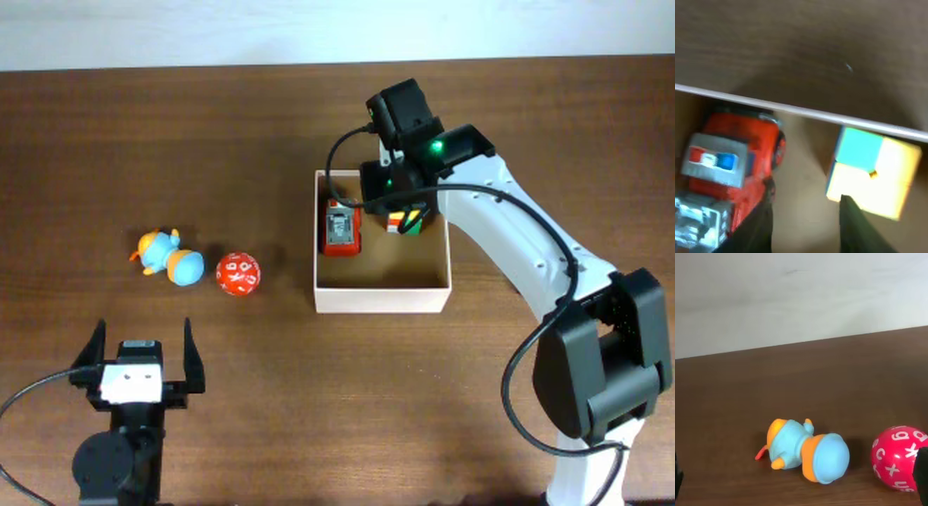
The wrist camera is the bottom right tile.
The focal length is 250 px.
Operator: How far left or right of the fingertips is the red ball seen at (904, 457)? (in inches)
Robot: Should be 3.8 inches right.
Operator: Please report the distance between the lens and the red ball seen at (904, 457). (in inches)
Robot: Around 9.0 inches.
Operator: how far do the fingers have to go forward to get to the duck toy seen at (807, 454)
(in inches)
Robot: That'd be 5.2 inches.
